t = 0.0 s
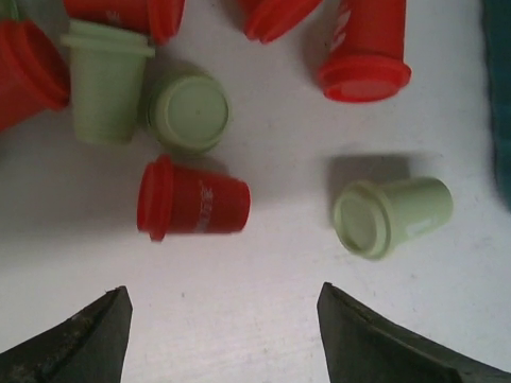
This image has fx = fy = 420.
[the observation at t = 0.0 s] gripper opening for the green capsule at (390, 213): 0.029m
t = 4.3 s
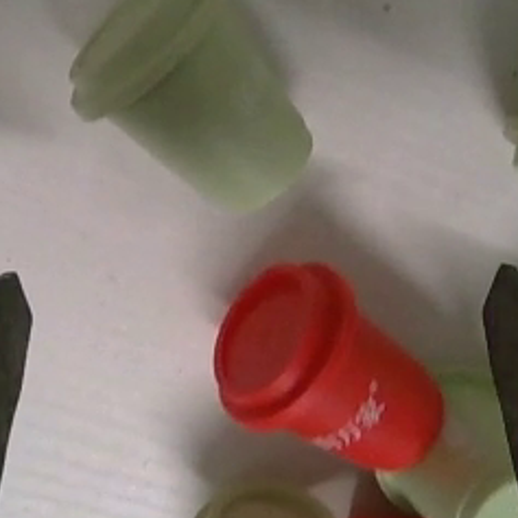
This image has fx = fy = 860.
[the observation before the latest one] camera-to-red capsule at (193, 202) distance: 0.166m
